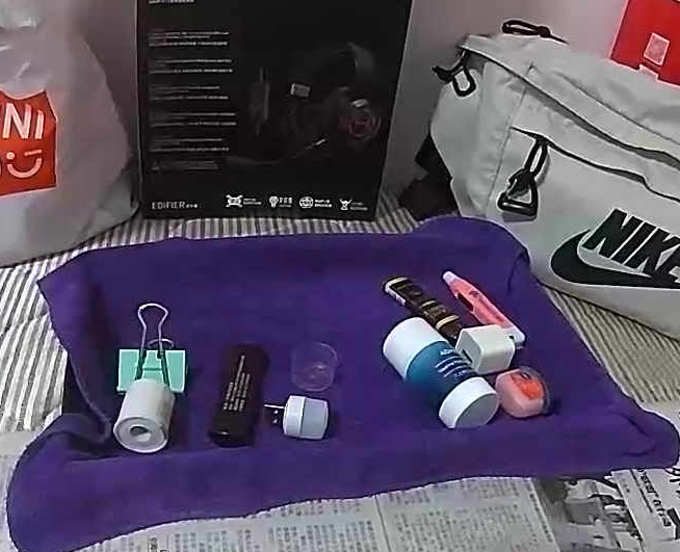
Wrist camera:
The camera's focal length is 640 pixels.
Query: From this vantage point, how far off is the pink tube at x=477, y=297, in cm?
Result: 48.1 cm
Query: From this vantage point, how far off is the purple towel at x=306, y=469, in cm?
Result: 30.9 cm
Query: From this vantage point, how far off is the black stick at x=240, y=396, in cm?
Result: 36.0 cm
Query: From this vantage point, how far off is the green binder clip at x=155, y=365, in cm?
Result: 37.0 cm
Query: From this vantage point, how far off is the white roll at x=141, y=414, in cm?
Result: 32.0 cm
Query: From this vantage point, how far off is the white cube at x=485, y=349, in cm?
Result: 40.7 cm
